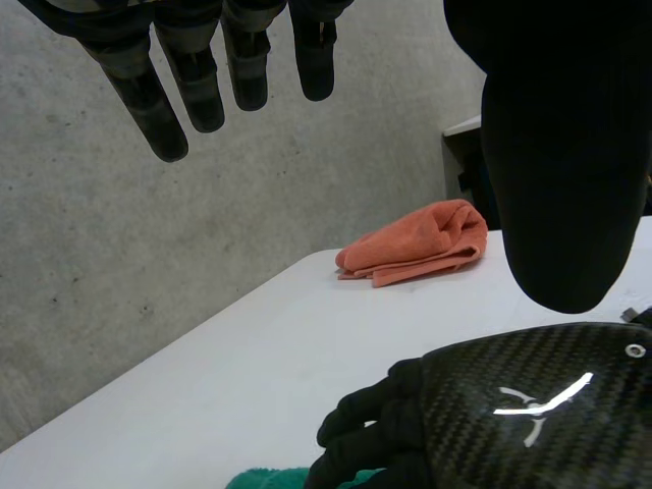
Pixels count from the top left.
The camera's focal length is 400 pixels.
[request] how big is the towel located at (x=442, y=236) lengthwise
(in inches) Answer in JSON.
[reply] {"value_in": 10.5}
